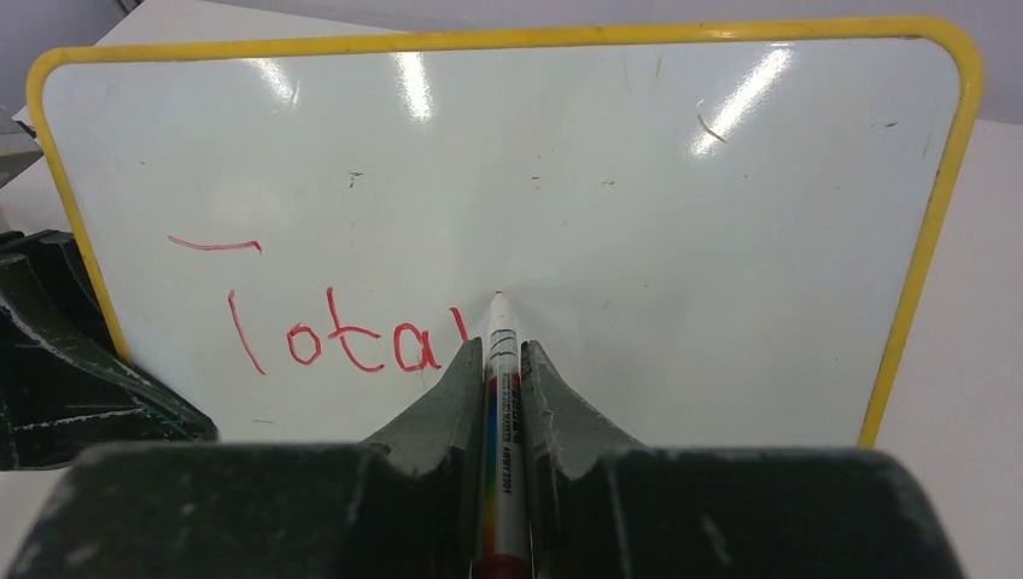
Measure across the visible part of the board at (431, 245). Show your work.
Real size ≈ 35.5 cm
Edges: (87, 256), (938, 229)
Apparent size = √((938 - 87)² + (256 - 229)²) = 851 px
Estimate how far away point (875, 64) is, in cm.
16.7
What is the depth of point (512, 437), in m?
0.107
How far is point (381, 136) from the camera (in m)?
0.202
